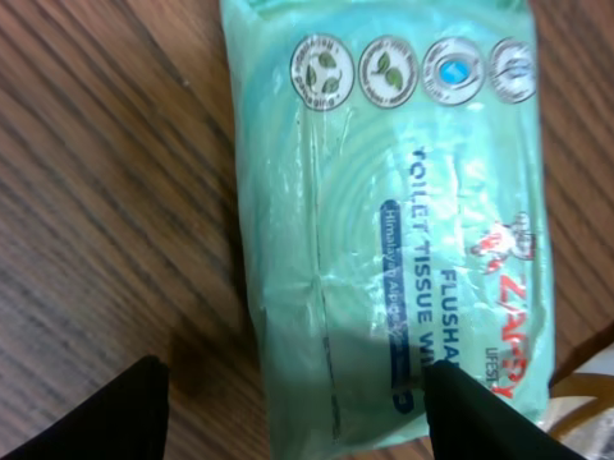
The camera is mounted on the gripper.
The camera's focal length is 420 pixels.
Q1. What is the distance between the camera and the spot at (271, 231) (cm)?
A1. It's 8.7 centimeters away.

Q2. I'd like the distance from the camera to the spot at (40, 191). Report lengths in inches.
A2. Approximately 3.6 inches.

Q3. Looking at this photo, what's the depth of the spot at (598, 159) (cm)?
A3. 13.2 centimeters or so.

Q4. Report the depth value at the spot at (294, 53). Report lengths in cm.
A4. Its depth is about 8.3 centimeters.

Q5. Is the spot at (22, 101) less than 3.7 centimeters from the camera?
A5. no

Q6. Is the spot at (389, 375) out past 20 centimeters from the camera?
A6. no

